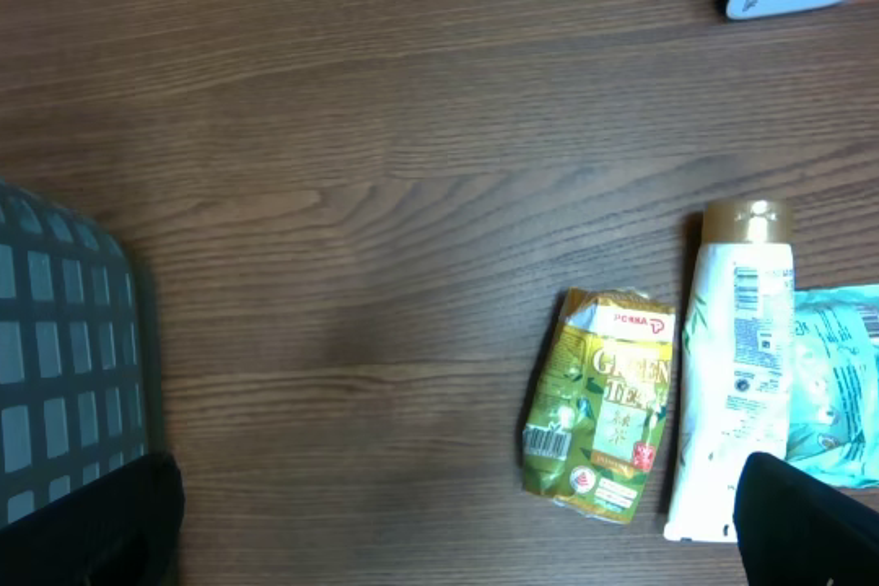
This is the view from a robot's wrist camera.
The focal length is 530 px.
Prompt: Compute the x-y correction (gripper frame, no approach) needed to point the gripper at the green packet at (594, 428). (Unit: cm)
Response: The sideways and vertical offset from the gripper's axis to the green packet at (594, 428) is 8.5 cm to the right and 13.5 cm down.

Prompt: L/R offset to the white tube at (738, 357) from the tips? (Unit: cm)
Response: For the white tube at (738, 357): 16.8 cm to the right.

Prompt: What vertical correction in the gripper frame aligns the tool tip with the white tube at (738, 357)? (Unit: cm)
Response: The TCP, moving up or down in gripper coordinates to center on the white tube at (738, 357), needs to go 9.5 cm down.

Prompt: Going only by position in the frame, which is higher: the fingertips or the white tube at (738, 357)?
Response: The white tube at (738, 357) is higher in the frame.

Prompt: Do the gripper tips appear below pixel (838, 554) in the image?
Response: No.

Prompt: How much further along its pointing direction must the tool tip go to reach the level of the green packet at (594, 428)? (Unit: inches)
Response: Roughly 6.8 in.

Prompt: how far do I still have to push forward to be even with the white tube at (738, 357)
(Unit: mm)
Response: 189 mm along the approach axis.

